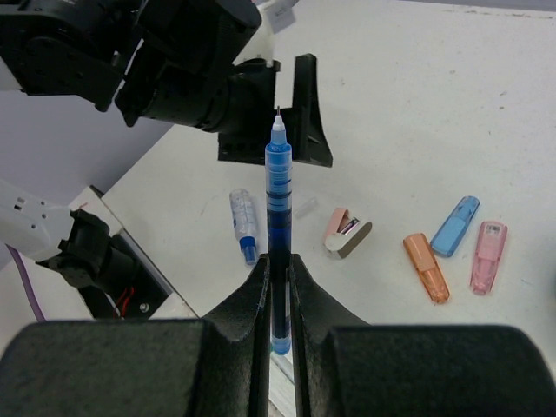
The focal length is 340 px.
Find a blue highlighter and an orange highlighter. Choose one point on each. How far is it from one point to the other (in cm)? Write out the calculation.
Blue highlighter: pixel (446, 239), depth ≈ 39.4 cm
Orange highlighter: pixel (415, 243), depth ≈ 40.5 cm
Offset across the image ≈ 3.3 cm
Depth offset = 40.5 − 39.4 = 1.1 cm
Distance = √(offset across the image² + depth offset²) = √(3.3² + 1.1²) = 3.5 cm
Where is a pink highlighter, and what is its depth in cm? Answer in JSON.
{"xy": [493, 232], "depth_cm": 37.9}
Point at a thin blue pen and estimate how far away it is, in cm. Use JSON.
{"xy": [279, 149], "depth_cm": 11.5}
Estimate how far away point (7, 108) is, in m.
0.59
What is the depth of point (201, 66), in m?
0.25
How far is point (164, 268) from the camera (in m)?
0.55
